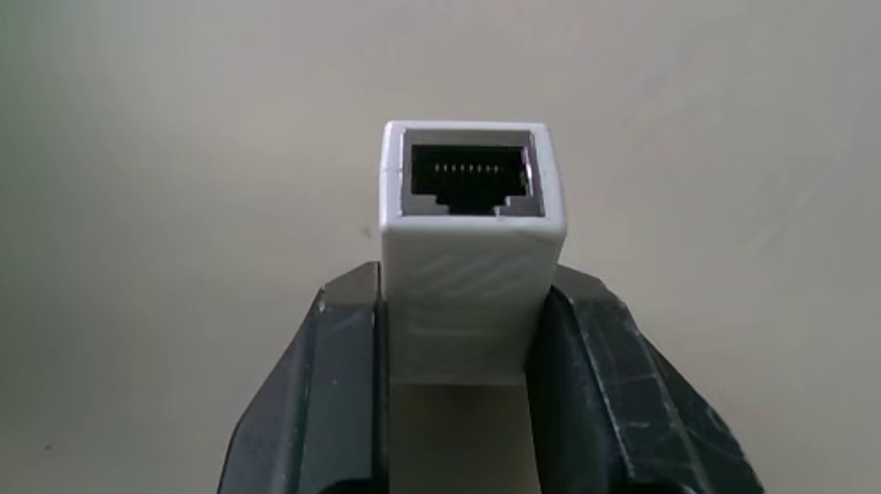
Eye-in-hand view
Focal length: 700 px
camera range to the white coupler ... 76 mm
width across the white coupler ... 20 mm
